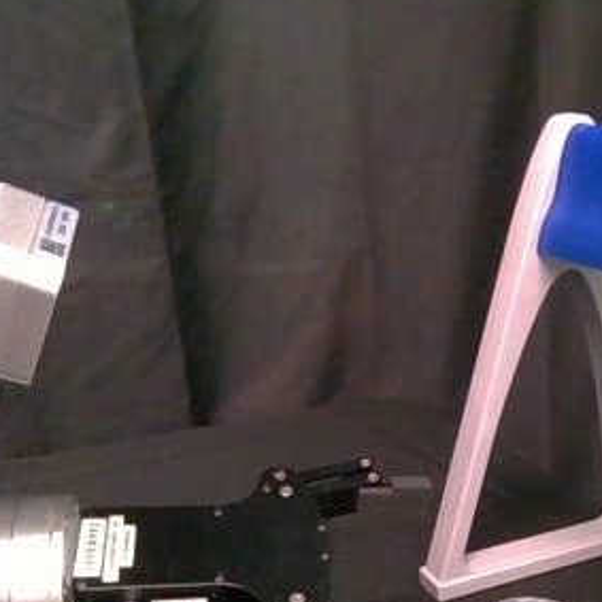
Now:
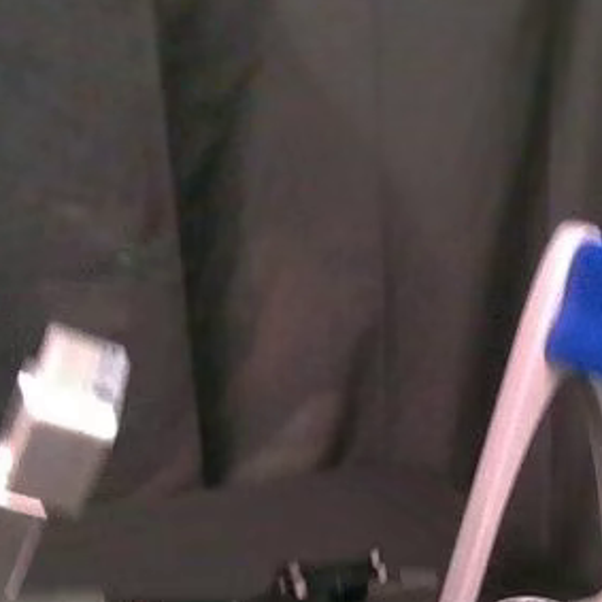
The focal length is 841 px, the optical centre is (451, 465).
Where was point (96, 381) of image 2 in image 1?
[45, 240]
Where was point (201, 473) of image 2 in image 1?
[188, 413]
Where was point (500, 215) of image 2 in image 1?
[489, 134]
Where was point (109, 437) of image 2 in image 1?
[57, 297]
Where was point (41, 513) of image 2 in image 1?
out of view
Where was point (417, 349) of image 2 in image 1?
[408, 278]
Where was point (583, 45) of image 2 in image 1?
out of view
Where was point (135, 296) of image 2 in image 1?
[110, 224]
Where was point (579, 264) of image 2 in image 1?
[571, 153]
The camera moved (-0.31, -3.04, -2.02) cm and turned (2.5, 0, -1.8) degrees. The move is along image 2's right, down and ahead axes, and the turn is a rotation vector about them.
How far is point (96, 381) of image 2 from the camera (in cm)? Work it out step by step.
Match in image 1: (45, 240)
Lens distortion: small
Corrected for the turn = (45, 240) rotated by (-2.5, 0, 1.8) degrees = (56, 266)
Parallax in y = 266 - 381 = -115 px
Pixels from centre = 266 - 465 = -199 px
Depth = (focal length * move down - pixels from centre * move ahead) / parallax = (841 * (-3.04) - (-199) * (-2.02)) / (-115) = (-2556.64 - 401.98) / (-115) = -2958.62 / (-115) = 25.7 cm
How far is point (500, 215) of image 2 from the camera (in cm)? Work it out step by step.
Match in image 1: (489, 134)
Lens distortion: small
Corrected for the turn = (489, 134) rotated by (-2.5, 0, 1.8) degrees = (498, 177)
Parallax in y = 177 - 215 = -38 px
Pixels from centre = 177 - 465 = -288 px
Depth = (focal length * move down - pixels from centre * move ahead) / parallax = (841 * (-3.04) - (-288) * (-2.02)) / (-38) = (-2556.64 - 581.76) / (-38) = -3138.4 / (-38) = 82.6 cm
